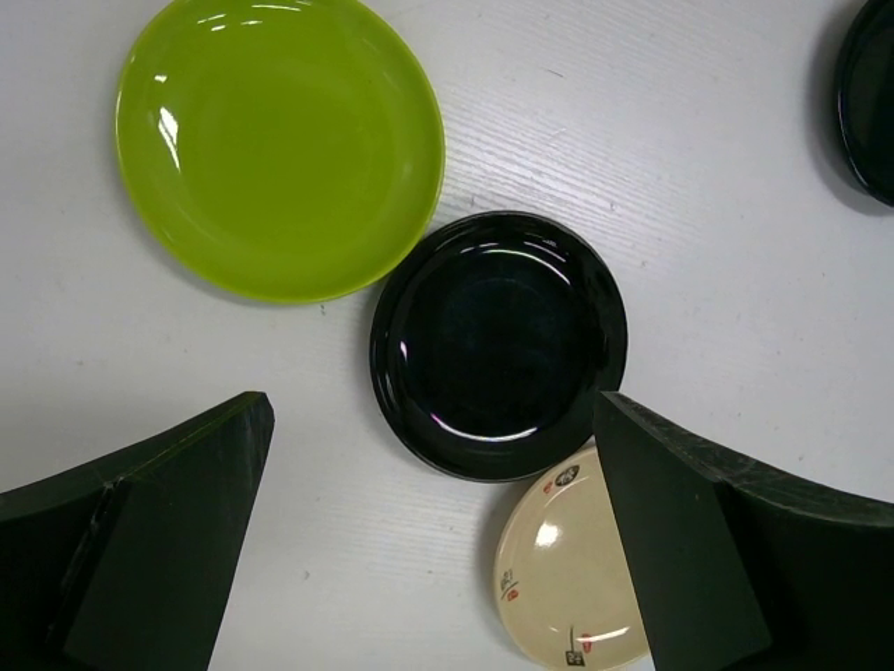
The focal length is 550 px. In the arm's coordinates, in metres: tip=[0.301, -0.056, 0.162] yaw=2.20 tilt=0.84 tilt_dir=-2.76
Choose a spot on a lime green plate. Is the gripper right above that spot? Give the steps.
Lime green plate: pixel (281, 133)
Where the gripper would land: (368, 353)
Error right in the picture ≈ -0.040 m
Error up in the picture ≈ 0.108 m
Picture right, in the arm's axes = (cos(yaw), sin(yaw)) = (cos(2.20), sin(2.20)) = (-0.589, 0.808)
Picture up, in the arm's axes = (-sin(yaw), cos(yaw)) = (-0.808, -0.589)
Move = error right * picture right + error up * picture up = -0.040 * (-0.589, 0.808) + 0.108 * (-0.808, -0.589) = (-0.064, -0.096) m
Goal = tip + move = (0.301, -0.056) + (-0.064, -0.096) = (0.237, -0.152) m
Distance to move = sqrt((-0.064)^2 + (-0.096)^2) = 0.115 m
Lined up (within 0.02 m)? 0.115 >= 0.02, so no
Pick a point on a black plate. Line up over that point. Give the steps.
Black plate: pixel (497, 338)
Where the gripper would land: (368, 353)
Error right in the picture ≈ 0.074 m
Error up in the picture ≈ 0.004 m
Picture right, in the arm's axes = (cos(yaw), sin(yaw)) = (cos(2.20), sin(2.20)) = (-0.589, 0.808)
Picture up, in the arm's axes = (-sin(yaw), cos(yaw)) = (-0.808, -0.589)
Move = error right * picture right + error up * picture up = 0.074 * (-0.589, 0.808) + 0.004 * (-0.808, -0.589) = (-0.047, 0.057) m
Goal = tip + move = (0.301, -0.056) + (-0.047, 0.057) = (0.254, 0.001) m
Distance to move = sqrt((-0.047)^2 + 0.057^2) = 0.074 m
Lined up before the move (within 0.02 m)? 0.074 >= 0.02, so no
